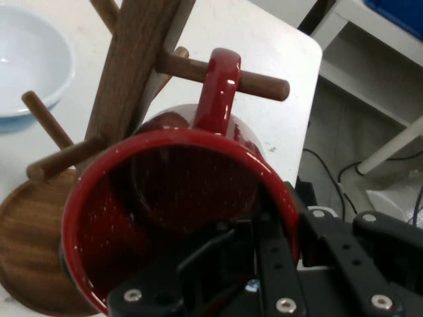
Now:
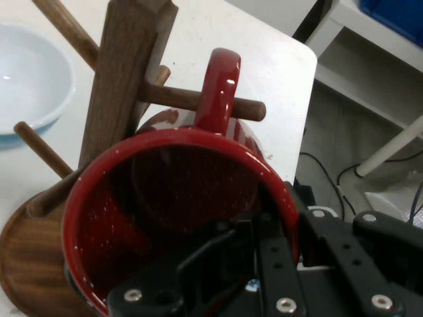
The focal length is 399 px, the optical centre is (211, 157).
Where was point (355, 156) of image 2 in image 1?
[357, 153]
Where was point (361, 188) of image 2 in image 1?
[362, 186]
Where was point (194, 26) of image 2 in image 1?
[198, 14]
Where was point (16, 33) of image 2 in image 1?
[16, 14]
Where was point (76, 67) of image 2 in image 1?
[76, 51]
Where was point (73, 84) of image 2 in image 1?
[73, 68]
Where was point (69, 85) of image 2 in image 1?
[68, 69]
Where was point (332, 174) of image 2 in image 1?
[333, 171]
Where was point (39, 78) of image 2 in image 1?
[38, 62]
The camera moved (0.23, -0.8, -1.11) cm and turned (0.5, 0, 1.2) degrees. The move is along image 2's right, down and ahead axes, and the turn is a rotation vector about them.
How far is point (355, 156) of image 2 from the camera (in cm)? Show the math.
Same point in image 1: (357, 153)
Lens distortion: small
With the camera's turn undone = (357, 153) rotated by (-0.5, 0, -1.2) degrees = (357, 153)
Disparity in y = 153 − 156 = -3 px, too small to triangulate
Estimated depth ≈ 151.3 cm
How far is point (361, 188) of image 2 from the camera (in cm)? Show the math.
Same point in image 1: (362, 186)
Lens distortion: small
With the camera's turn undone = (362, 186) rotated by (-0.5, 0, -1.2) degrees = (363, 186)
Disparity in x = 363 − 361 = 2 px, too small to triangulate
Estimated depth ≈ 143.7 cm
